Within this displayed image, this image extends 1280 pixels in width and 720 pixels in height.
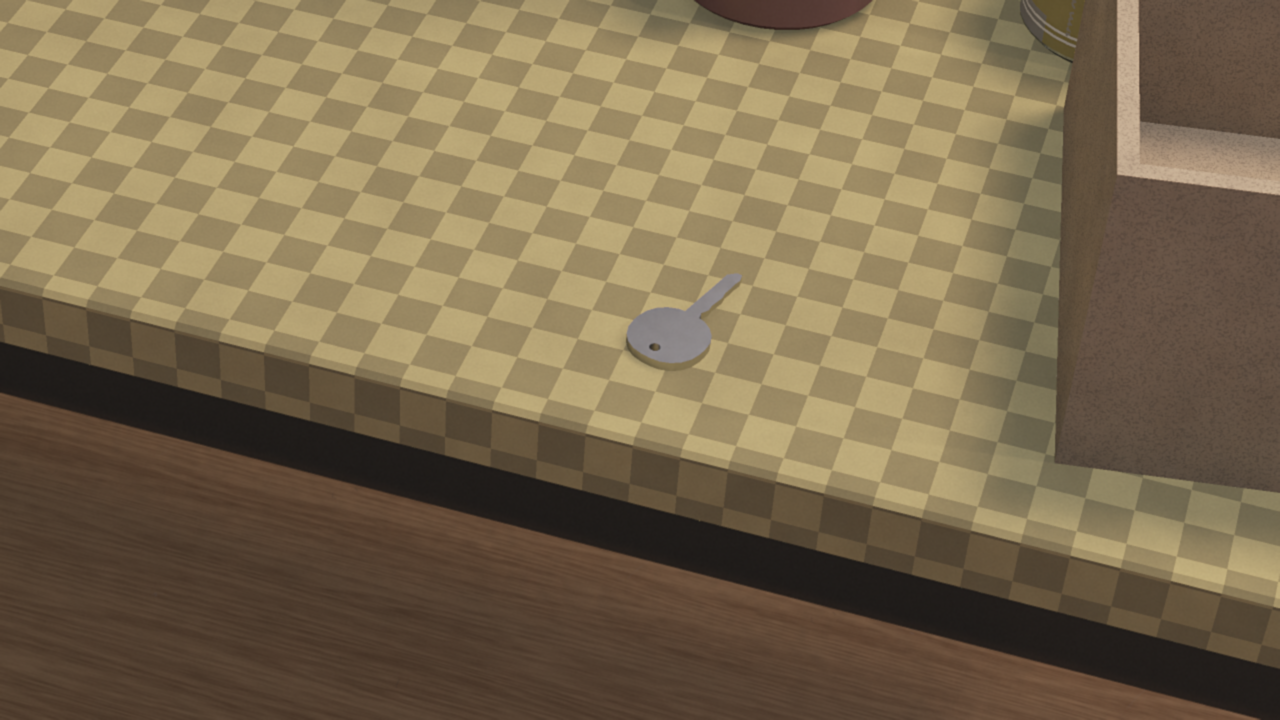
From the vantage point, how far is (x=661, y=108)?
42.00 inches

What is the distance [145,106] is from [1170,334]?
39.2cm

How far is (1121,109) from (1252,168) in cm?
19.4

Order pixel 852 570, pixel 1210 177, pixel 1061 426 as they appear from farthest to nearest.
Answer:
pixel 852 570 → pixel 1061 426 → pixel 1210 177

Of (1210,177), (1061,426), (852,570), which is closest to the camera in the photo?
(1210,177)

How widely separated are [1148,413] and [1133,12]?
0.427 ft

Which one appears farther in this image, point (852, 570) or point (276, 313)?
point (852, 570)

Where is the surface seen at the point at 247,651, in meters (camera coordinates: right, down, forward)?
(-0.264, 0.196, 1.913)

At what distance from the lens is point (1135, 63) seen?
89.8 cm

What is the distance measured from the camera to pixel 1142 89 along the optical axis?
106.5cm

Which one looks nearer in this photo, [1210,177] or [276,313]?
[1210,177]

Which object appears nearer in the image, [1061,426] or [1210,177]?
[1210,177]

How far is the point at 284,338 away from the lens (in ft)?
3.137

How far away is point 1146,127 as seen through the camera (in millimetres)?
1072

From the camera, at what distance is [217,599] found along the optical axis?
1947 millimetres

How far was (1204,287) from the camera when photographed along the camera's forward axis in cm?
87.8

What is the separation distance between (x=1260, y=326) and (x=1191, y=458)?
0.060 metres

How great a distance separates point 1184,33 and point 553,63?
0.237 meters

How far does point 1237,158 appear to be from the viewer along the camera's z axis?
1060mm

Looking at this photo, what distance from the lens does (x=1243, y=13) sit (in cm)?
103.7

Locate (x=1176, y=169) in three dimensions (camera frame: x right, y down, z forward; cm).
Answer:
(16.2, -5.8, 85.8)

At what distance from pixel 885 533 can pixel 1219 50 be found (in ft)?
0.826

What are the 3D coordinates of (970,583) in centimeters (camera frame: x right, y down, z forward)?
(10.8, 7.3, 92.5)
